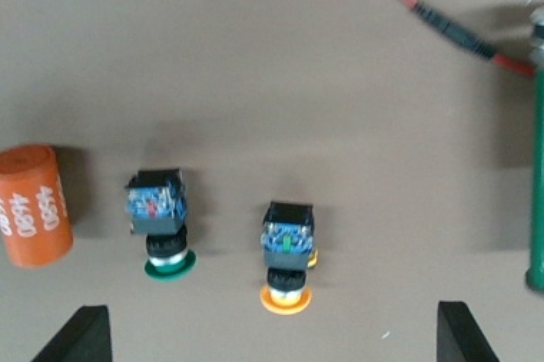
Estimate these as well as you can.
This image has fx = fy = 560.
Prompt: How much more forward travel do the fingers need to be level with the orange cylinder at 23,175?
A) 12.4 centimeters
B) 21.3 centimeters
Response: B

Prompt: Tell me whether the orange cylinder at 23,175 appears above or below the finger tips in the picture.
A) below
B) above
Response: B

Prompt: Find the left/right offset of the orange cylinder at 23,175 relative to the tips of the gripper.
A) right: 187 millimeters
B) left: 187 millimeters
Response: B

